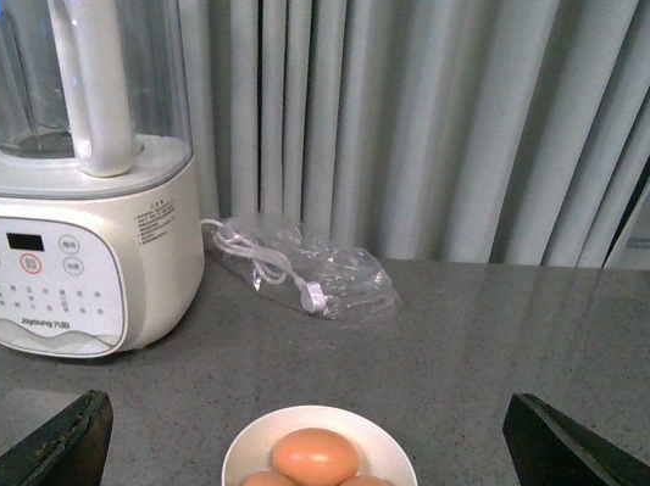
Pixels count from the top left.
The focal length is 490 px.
Input: how much do we translate the arm in the plane at right angles to the fingers to target the white bowl seen at (235, 468)
Use centimeters. Leave out the unit. Use signs: + is right and down.
Output: [-2.4, 18.4]
Input: Determine if the end effector, advanced 20 cm along its pointing direction, would still be short of the white bowl seen at (235, 468). Return a boolean.
Output: false
